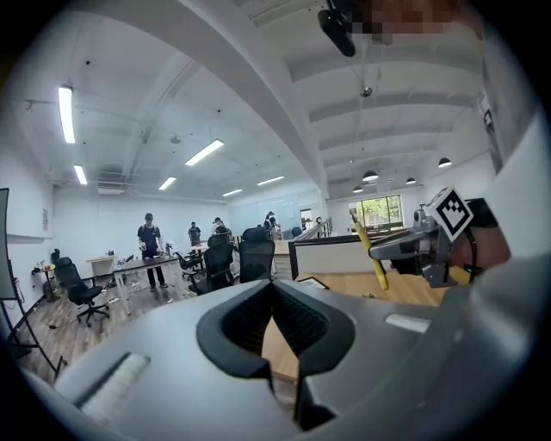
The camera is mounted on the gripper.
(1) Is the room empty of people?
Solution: No, several people are standing in the background.
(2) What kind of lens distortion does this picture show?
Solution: Strong fisheye distortion with dark corners
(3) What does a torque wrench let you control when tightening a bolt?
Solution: How much torque is applied
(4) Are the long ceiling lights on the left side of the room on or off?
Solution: The long ceiling lights are on.
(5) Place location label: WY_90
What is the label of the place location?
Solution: The place location label is WY_90.
(6) Along the viewing direction, how far away is the spot at (380,272)? Reply in plain English.
Solution: Measured from the camera, the spot at (380,272) is 0.19 m away.
(7) Could you work out the distance between the spot at (380,272) and pixel (214,277)? Reply in plain English.
Solution: The real-world distance between the spot at (380,272) and pixel (214,277) is approximately 1.47 m.
